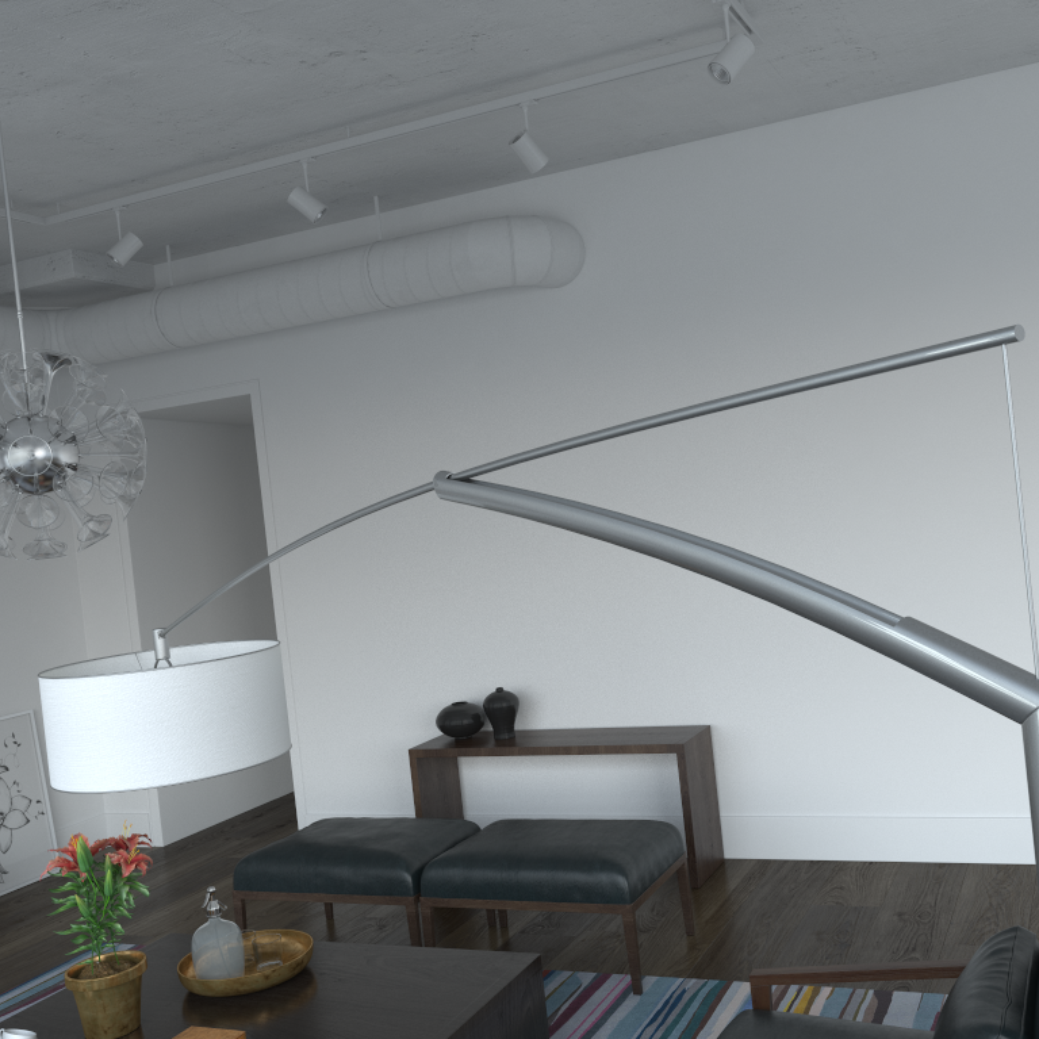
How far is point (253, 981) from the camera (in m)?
3.461
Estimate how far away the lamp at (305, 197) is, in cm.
475.1
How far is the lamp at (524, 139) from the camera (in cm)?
436.0
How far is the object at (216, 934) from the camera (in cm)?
344.0
